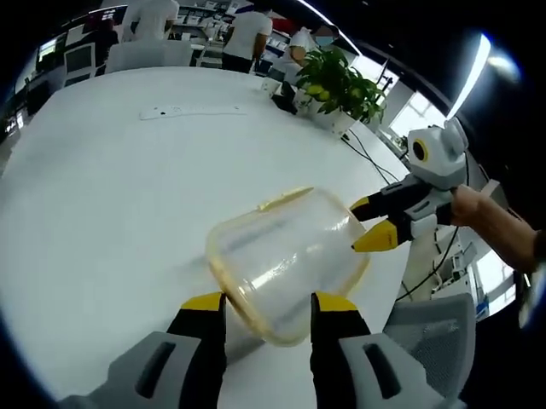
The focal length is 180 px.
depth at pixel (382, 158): 91.2 centimetres
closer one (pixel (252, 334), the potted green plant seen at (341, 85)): pixel (252, 334)
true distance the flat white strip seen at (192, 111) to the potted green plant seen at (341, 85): 49.8 centimetres
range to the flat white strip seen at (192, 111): 34.8 centimetres
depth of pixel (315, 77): 51.5 centimetres
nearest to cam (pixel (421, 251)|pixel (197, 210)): pixel (197, 210)
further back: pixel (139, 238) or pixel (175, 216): pixel (175, 216)
